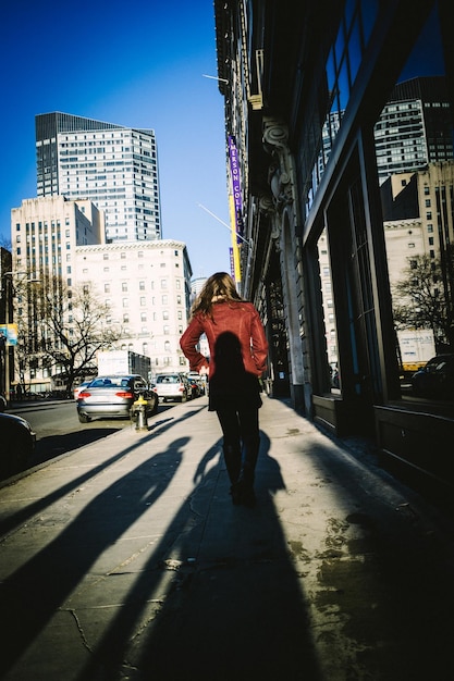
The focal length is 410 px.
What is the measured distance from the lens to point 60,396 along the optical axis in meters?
62.6

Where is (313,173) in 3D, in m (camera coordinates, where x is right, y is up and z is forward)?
(1.52, 2.96, 7.33)

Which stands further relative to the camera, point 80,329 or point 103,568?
point 80,329

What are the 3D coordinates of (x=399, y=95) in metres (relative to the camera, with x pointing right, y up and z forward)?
(1.58, 2.25, 3.80)

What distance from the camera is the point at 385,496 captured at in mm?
3166

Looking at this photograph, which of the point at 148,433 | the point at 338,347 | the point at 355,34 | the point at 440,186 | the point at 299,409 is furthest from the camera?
the point at 299,409

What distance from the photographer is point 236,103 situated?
2620cm

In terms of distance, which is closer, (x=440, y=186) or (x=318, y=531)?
(x=318, y=531)

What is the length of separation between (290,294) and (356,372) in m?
5.25

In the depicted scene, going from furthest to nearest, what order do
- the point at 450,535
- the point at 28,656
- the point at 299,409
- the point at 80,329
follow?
1. the point at 80,329
2. the point at 299,409
3. the point at 450,535
4. the point at 28,656

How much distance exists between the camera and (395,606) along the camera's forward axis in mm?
1718

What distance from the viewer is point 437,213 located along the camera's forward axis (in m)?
3.16

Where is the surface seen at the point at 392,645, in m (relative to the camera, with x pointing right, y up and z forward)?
(0.59, -1.09, 1.48)

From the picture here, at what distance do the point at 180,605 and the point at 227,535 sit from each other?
812mm

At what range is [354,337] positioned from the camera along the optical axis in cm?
604

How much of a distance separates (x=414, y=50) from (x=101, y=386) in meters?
12.7

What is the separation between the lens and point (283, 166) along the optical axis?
9234 mm

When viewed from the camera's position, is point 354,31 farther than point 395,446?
Yes

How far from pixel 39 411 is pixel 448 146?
24998 mm

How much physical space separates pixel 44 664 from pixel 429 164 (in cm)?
395

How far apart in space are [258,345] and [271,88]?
275 inches

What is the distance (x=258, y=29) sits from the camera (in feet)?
26.7

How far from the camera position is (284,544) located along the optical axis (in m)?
2.45
